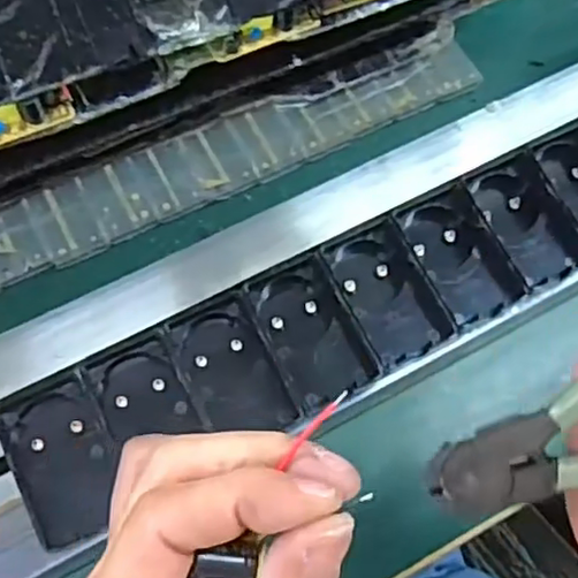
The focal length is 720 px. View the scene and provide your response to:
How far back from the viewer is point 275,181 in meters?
0.452

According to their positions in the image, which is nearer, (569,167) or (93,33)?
(93,33)

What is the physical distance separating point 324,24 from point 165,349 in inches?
8.19

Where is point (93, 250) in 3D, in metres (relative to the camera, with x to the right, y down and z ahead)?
(-0.116, -0.022, 0.425)

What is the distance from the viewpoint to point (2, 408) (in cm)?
32.2

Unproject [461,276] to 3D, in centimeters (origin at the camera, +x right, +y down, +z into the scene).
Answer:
(9.0, -0.6, 37.9)

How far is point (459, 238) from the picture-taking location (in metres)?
0.385

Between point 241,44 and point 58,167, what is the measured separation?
12.6 centimetres

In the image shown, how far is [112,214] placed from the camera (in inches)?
16.88

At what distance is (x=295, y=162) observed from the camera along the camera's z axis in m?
0.453

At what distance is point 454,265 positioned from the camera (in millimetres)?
383

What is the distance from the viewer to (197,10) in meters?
0.377

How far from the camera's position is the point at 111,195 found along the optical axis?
1.422 feet

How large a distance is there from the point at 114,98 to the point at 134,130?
0.038 metres

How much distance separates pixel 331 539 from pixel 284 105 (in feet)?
1.099

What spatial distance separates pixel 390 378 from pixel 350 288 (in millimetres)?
54

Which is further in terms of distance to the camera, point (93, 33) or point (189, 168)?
point (189, 168)

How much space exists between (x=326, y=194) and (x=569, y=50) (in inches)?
9.51

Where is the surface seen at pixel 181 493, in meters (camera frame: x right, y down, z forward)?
(-0.029, 0.054, 0.186)

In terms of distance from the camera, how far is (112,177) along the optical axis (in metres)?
0.438
